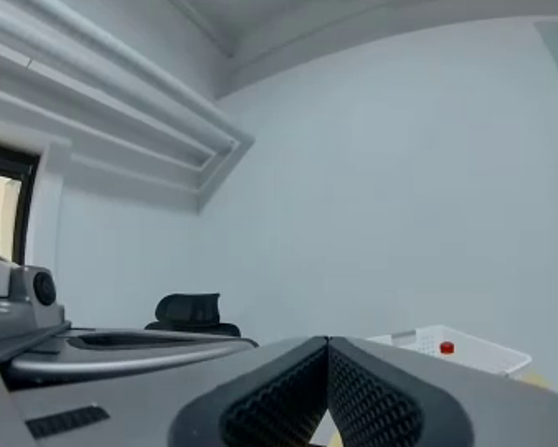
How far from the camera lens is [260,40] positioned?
6.309 feet

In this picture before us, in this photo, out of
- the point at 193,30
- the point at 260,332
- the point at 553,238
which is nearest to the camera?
the point at 553,238

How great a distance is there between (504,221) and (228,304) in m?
1.61

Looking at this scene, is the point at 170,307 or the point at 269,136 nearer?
the point at 170,307

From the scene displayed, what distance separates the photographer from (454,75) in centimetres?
101.5

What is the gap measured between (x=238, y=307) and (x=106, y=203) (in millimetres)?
963

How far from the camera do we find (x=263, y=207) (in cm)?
152.8

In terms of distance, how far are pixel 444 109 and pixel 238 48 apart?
189.0 cm

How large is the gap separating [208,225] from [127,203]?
1.759ft

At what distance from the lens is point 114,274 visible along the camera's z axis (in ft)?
4.23

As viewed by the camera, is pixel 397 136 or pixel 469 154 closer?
pixel 469 154

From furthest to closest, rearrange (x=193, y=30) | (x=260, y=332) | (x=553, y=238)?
(x=193, y=30) > (x=260, y=332) > (x=553, y=238)

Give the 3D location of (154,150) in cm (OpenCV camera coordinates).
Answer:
(-80.9, -45.1, 154.0)

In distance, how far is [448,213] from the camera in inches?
39.41

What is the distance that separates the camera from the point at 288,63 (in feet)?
5.76

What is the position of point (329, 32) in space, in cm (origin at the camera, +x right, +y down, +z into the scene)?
(33.4, -149.9, 162.2)

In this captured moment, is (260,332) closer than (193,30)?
Yes

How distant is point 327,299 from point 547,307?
109.0 cm

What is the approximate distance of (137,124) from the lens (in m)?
1.38

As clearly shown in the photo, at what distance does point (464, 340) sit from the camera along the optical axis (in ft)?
1.71

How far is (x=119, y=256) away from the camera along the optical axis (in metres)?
1.33

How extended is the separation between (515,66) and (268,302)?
1970mm

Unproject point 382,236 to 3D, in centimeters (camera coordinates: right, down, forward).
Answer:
(50.3, 7.0, 115.5)
